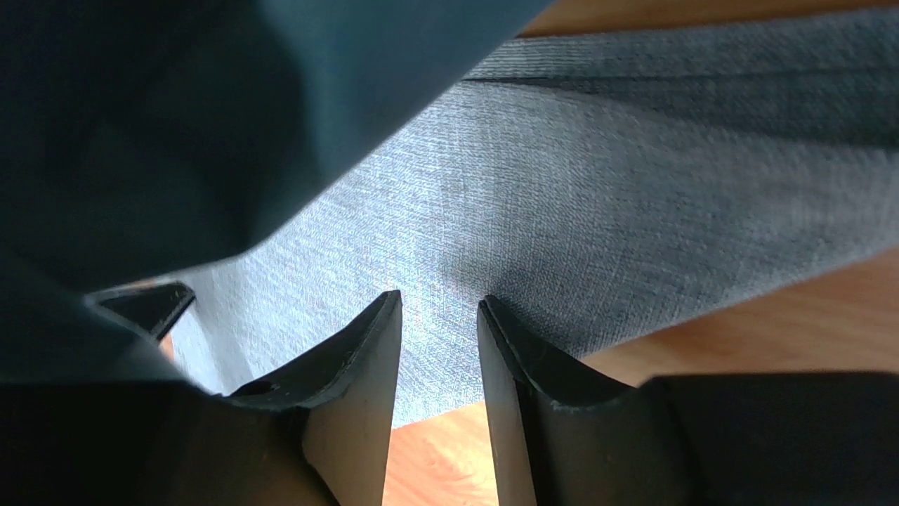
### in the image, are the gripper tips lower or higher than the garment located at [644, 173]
lower

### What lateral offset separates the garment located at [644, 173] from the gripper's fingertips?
4.7cm to the right

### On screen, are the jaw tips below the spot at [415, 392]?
no

